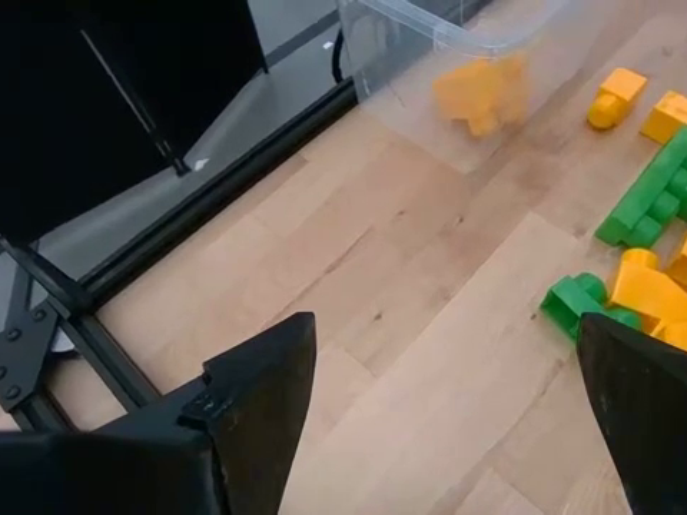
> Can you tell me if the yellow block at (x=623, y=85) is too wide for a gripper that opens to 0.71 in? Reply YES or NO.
YES
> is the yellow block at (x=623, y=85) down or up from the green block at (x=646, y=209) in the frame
up
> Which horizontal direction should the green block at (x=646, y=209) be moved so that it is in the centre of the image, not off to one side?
left
